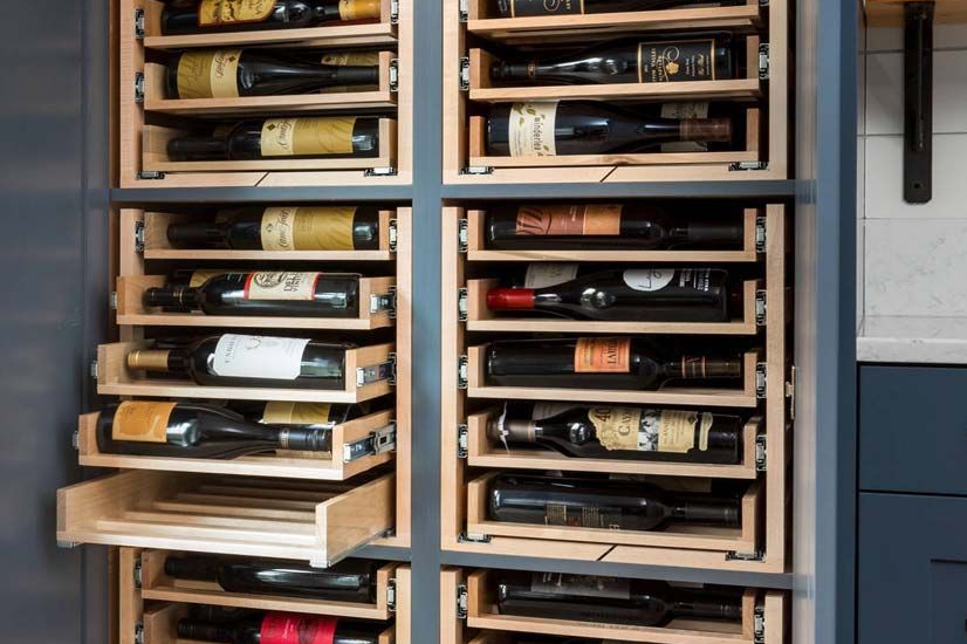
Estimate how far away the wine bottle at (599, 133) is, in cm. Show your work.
Edge pixels: (482, 130), (742, 128)
Actual span ≈ 37.6 cm
Apparent span = √((742 - 482)² + (130 - 128)²) = 260 px
Focal length ≈ 1390 px
Depth = focal length × actual span / apparent span = 1390 × 37.6 / 260 = 201.0 cm
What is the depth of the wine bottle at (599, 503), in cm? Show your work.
Edge pixels: (486, 498), (740, 511)
Actual span ≈ 36.2 cm
Apparent span = √((740 - 486)² + (511 - 498)²) = 254 px
Depth = focal length × actual span / apparent span = 1390 × 36.2 / 254 = 198.1 cm
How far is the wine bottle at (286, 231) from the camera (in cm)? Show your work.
Edge pixels: (166, 228), (380, 228)
Actual span ≈ 32.8 cm
Apparent span = 380 - 166 = 214 px
Depth = focal length × actual span / apparent span = 1390 × 32.8 / 214 = 213.0 cm
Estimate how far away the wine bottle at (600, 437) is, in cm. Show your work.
Edge pixels: (488, 426), (742, 437)
Actual span ≈ 35.9 cm
Apparent span = √((742 - 488)² + (437 - 426)²) = 254 px
Depth = focal length × actual span / apparent span = 1390 × 35.9 / 254 = 196.5 cm
